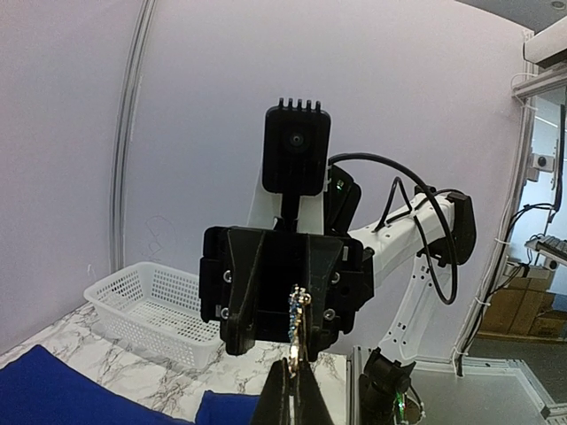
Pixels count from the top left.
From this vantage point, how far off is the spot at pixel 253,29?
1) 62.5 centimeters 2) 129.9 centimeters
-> 1
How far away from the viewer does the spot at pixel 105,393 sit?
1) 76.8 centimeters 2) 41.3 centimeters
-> 2
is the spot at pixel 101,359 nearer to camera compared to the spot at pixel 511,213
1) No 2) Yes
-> 2
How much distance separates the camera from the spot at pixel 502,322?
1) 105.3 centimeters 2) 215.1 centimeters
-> 2
